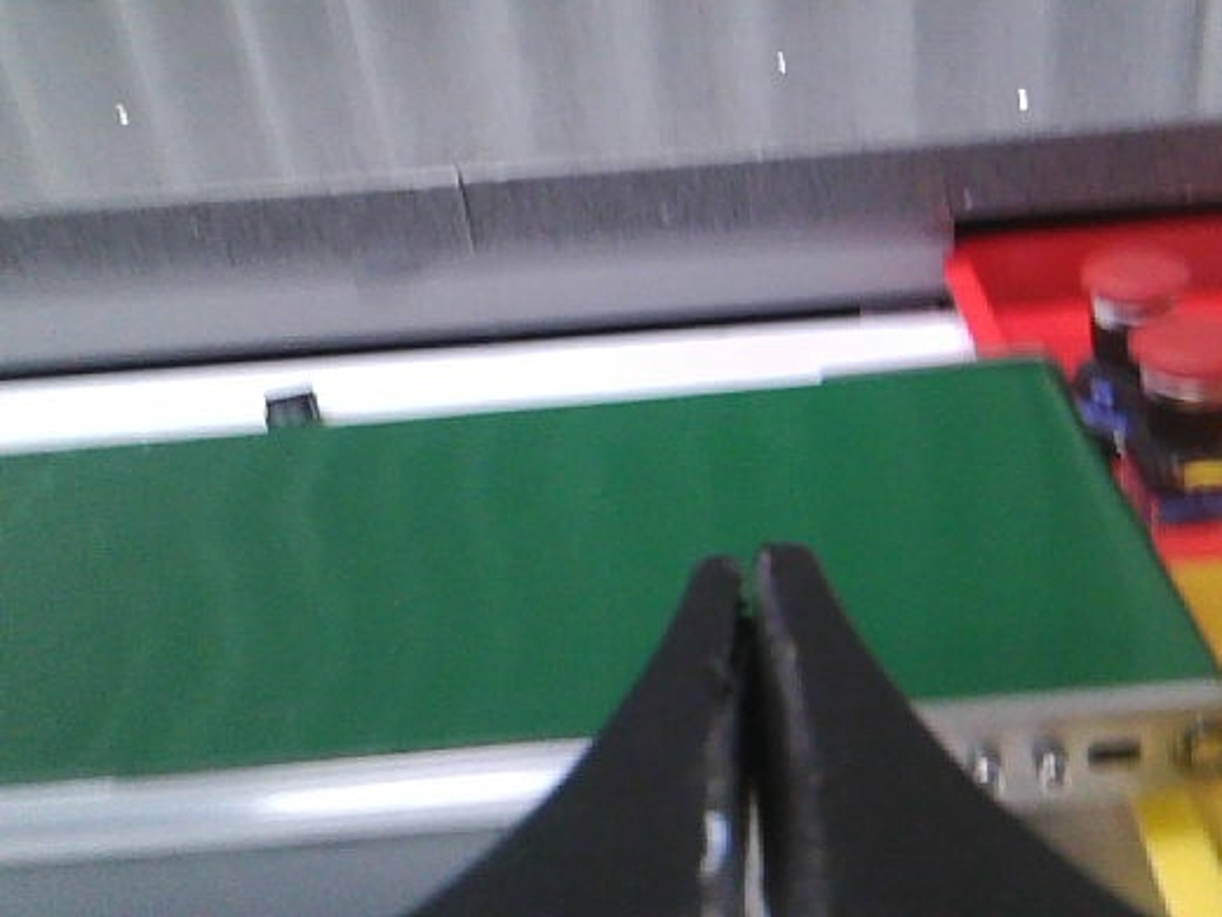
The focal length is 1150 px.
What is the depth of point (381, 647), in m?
0.281
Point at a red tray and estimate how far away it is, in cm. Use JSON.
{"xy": [1016, 288], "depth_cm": 54.9}
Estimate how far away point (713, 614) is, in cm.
9.9
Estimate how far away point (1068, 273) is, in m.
0.546
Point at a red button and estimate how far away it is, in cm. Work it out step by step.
Location: (1136, 276)
Endpoints: (1082, 275), (1187, 275)
Span in the image = 1187 − 1082 = 105 px
Actual span ≈ 3.6 cm
Distance = focal length × actual span ÷ span in the image = 1150 × 3.6 ÷ 105 = 39.4 cm
